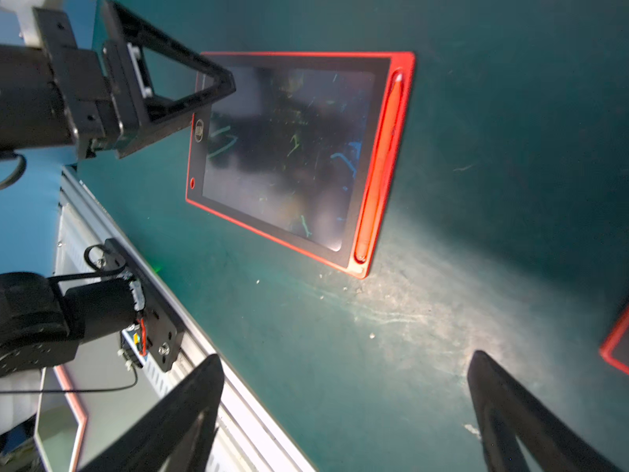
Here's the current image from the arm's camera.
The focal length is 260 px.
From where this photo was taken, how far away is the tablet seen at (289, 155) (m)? 0.222 meters
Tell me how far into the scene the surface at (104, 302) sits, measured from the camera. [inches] 13.2 inches
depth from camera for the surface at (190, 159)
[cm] 30.0 centimeters
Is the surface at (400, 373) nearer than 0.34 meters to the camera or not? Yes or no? Yes
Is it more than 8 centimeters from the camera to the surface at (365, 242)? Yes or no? Yes
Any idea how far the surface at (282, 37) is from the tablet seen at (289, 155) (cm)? 9.0 centimeters
